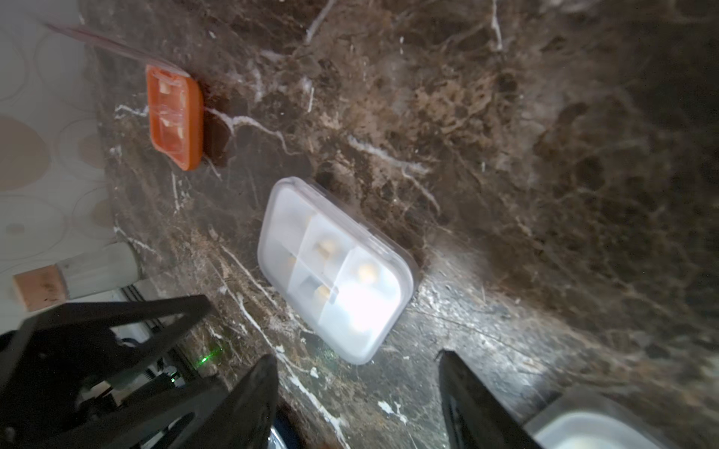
Q1. Give me the range from the camera to the orange pillbox at column 175, row 116.
A1. I'd say 20.2 centimeters.

Q2. Give me the range from the camera to the spot at column 122, row 67.
A2. I'd say 27.2 centimeters.

Q3. Give me the range from the camera to the spot at column 367, row 158.
A3. I'd say 13.3 centimeters.

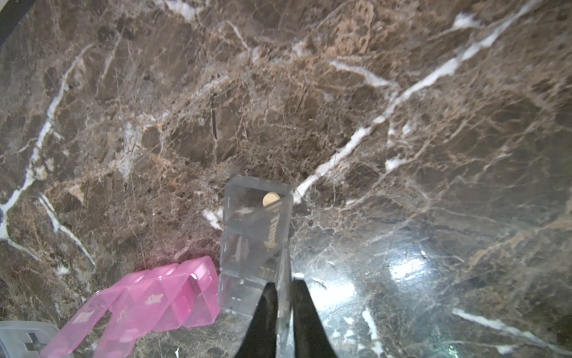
Q4. Give me the range from the camera to the spot at column 133, row 296.
A4. I'd say 12.8 centimeters.

Q5. Give me the range from the camera to the spot at column 275, row 191.
A5. I'd say 13.3 centimeters.

Q6. Give me the range from the camera to the spot at column 61, row 192.
A6. I'd say 16.4 centimeters.

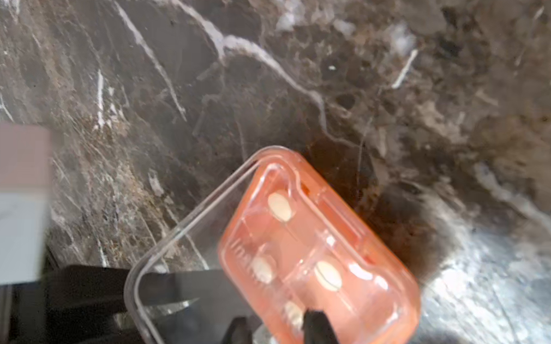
Q7. Give me the range from the camera to the orange pillbox at column 372, row 294.
A7. I'd say 12.2 centimeters.

Q8. Give me the range from the camera to the spot at column 250, row 237.
A8. I'd say 15.9 centimeters.

Q9. Give me the range from the camera to the spot at column 243, row 35.
A9. I'd say 14.4 centimeters.

